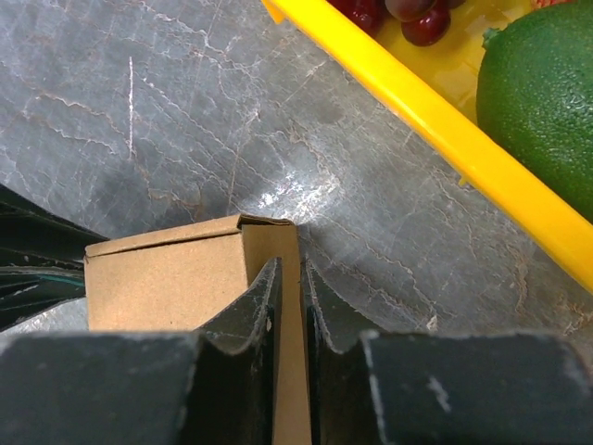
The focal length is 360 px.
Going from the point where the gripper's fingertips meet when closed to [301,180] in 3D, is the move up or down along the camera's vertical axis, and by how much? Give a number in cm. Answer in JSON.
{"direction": "up", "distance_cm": 4.1}

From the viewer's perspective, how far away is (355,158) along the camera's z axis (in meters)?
0.183

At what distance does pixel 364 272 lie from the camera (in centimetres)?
18.0

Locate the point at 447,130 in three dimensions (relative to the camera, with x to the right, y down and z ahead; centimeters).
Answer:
(4.7, -2.9, 11.1)

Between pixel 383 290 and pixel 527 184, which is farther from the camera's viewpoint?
pixel 383 290

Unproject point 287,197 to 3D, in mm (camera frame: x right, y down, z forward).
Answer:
(-4, -14, 195)

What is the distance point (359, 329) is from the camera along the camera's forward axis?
79 mm

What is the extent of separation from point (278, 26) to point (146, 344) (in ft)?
0.677

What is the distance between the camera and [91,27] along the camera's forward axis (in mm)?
248

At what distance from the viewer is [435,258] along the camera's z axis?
16.9 cm

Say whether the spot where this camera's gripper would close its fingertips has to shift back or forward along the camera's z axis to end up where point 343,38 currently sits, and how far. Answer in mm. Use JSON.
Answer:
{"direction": "back", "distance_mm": 26}

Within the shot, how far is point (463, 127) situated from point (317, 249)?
9.8cm

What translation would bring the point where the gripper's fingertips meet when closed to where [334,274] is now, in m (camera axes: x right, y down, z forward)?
(0.023, 0.008, 0.035)

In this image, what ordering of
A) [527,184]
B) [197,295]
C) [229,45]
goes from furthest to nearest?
[229,45], [197,295], [527,184]

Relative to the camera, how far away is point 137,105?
232mm

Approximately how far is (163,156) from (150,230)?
0.152 feet

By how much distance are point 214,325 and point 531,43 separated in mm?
125

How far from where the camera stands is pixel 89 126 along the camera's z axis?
0.802 feet

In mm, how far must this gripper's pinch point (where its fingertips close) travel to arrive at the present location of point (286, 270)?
23

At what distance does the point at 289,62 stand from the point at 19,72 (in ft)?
0.717

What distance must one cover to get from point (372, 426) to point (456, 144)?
94 millimetres

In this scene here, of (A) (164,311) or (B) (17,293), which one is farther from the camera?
(B) (17,293)

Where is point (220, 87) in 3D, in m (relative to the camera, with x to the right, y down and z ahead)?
(-0.044, -0.079, 0.211)

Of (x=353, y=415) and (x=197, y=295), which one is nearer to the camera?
(x=353, y=415)

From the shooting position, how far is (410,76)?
0.378 ft

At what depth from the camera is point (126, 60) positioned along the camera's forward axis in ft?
0.776

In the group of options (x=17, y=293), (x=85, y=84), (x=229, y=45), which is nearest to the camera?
(x=17, y=293)
